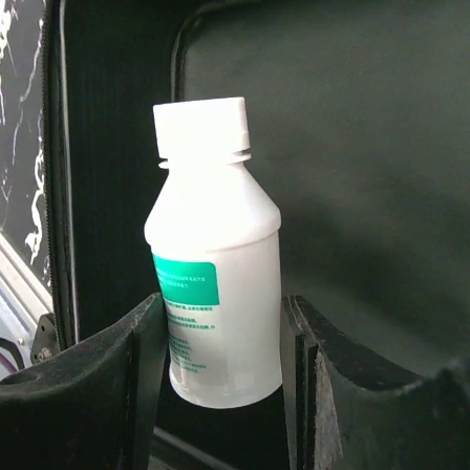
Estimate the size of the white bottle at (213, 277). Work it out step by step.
Real span ≈ 9.7 cm
Opposite edges: (212, 100), (214, 407)
Span in the image = √((214 - 212)² + (407 - 100)²) = 307 px
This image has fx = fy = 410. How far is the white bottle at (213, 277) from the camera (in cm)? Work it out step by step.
Distance from the camera = focal length × real span / span in the image = 410 × 9.7 / 307 = 13.0 cm
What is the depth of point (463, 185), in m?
0.17
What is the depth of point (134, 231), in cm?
23.7
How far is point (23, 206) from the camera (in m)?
0.39
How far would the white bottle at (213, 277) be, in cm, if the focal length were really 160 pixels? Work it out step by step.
Distance from the camera = focal length × real span / span in the image = 160 × 9.7 / 307 = 5.1 cm
